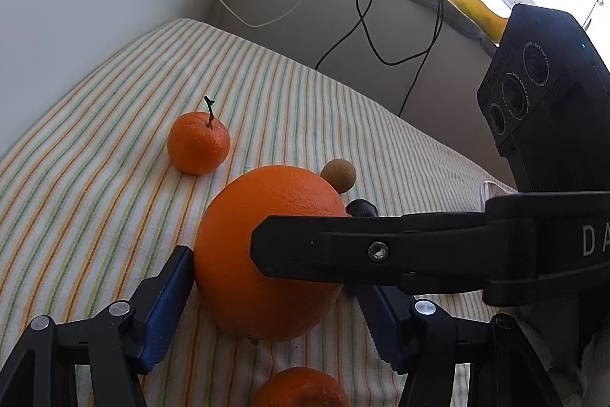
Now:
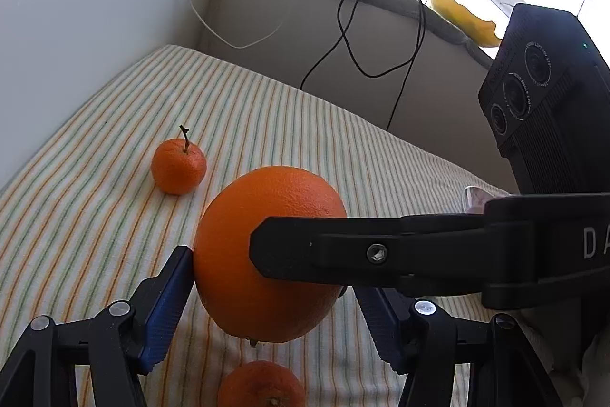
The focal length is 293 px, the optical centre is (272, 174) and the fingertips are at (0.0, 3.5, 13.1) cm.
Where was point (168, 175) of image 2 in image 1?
[188, 151]
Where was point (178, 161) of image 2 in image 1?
[200, 136]
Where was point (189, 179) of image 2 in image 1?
[212, 157]
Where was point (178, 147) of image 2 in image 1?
[200, 121]
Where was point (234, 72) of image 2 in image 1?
[251, 49]
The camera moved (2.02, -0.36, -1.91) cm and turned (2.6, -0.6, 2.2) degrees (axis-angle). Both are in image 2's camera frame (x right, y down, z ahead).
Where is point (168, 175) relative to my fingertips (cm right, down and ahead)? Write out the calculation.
Same point in image 1: (188, 151)
Lens distortion: too large to triangulate
Depth ≈ 17.5 cm
Right of the camera ≈ -6.5 cm
Down from the camera ≈ 0.0 cm
Offset = (right, down, depth) − fingertips = (-6.5, 0.0, 17.5) − (0.0, 3.5, 13.1) = (-6.5, -3.5, 4.4) cm
Would the fingertips close on that exact spot? no
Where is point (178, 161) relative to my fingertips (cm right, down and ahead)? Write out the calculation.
Same point in image 1: (200, 136)
Lens distortion: too large to triangulate
Depth ≈ 17.5 cm
Right of the camera ≈ -5.9 cm
Down from the camera ≈ -0.8 cm
Offset = (right, down, depth) − fingertips = (-5.9, -0.8, 17.5) − (0.0, 3.5, 13.1) = (-5.9, -4.3, 4.4) cm
Would the fingertips close on that exact spot? no
